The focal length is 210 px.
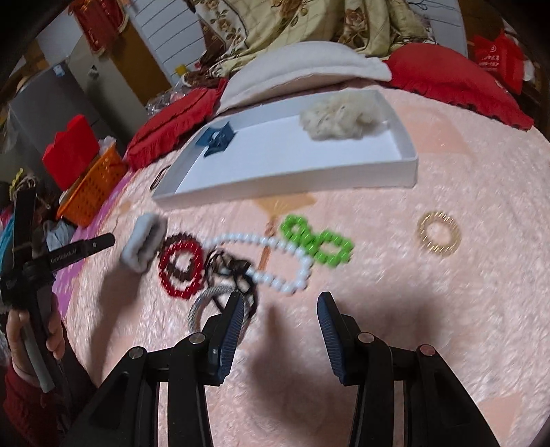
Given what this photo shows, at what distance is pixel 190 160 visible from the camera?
34.1 cm

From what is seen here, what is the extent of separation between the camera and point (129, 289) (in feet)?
0.75

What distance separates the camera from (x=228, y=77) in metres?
0.70

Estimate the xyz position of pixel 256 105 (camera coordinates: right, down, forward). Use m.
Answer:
(-0.047, -0.328, 0.422)

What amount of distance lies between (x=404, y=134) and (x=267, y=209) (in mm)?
172

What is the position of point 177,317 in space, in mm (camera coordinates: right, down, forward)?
(-95, 70, 180)

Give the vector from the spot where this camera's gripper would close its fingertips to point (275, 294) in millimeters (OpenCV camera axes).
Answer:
(-2, 2, 33)

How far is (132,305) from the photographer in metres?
0.21

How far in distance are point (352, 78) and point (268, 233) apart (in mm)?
414

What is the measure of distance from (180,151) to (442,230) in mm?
512

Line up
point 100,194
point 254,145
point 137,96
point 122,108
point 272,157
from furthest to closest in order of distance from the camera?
point 122,108, point 137,96, point 100,194, point 254,145, point 272,157

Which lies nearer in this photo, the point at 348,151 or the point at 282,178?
the point at 282,178

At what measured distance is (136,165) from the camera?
1.636ft

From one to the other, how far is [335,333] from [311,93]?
47.4 centimetres

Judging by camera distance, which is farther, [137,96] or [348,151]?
[137,96]

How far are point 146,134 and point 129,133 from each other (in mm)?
1482

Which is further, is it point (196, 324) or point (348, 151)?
point (348, 151)

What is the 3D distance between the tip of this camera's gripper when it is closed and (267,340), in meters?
0.04

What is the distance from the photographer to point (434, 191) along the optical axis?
0.16 m

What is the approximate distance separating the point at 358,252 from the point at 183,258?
0.18 meters

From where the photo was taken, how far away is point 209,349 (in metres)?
0.07

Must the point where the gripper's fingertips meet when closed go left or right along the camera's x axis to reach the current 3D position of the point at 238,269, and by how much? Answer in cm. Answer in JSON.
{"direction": "left", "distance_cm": 3.3}

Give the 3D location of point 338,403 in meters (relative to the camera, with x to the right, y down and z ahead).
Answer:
(0.039, 0.101, 0.103)

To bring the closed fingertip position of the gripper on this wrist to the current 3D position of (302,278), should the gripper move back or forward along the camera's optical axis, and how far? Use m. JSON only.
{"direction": "forward", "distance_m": 0.029}

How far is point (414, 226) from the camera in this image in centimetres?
14.9

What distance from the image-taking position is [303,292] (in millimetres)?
156

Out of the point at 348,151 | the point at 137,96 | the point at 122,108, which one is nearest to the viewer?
the point at 348,151
